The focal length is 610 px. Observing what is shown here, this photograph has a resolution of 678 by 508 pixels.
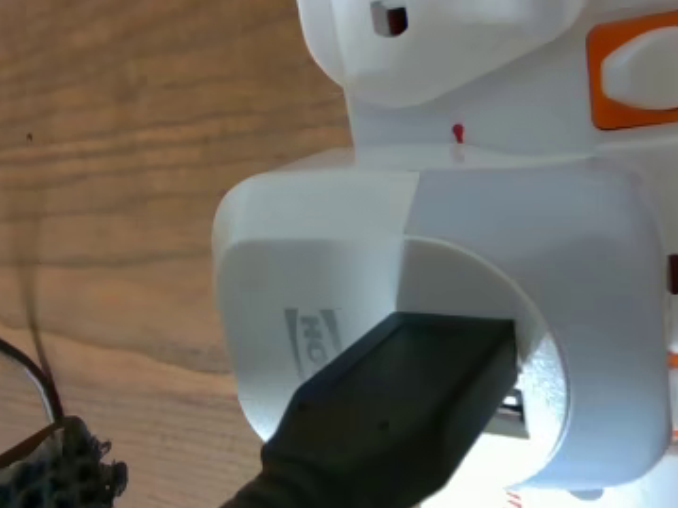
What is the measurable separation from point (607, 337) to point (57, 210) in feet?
0.61

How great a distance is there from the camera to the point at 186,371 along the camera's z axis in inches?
7.97

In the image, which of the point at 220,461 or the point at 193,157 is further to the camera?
the point at 220,461

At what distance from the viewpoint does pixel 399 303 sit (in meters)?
0.08

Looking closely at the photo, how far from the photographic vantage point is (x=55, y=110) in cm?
19.0

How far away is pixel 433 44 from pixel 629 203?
4.1cm

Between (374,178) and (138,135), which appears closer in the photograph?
(374,178)

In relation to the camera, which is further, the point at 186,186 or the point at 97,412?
the point at 97,412

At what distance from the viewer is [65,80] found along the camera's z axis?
7.21 inches

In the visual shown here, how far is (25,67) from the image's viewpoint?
190 millimetres

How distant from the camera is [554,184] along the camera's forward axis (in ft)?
0.24

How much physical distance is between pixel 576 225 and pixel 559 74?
0.03m

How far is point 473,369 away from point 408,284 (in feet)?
0.05

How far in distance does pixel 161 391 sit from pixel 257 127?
0.10m

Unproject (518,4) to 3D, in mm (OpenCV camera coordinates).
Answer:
(26, -37, 86)

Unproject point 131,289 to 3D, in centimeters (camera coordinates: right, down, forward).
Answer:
(-6.6, 1.1, 20.2)

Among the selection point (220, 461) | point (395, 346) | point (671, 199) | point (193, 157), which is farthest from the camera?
point (220, 461)

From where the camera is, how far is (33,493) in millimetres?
82

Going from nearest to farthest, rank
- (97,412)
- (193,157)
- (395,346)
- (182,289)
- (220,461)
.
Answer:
(395,346) → (193,157) → (182,289) → (220,461) → (97,412)

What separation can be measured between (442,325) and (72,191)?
0.16m

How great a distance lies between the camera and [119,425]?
232 millimetres

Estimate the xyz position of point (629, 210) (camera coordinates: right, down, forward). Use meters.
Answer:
(0.035, -0.005, 0.071)

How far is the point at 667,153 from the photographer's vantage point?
0.287ft
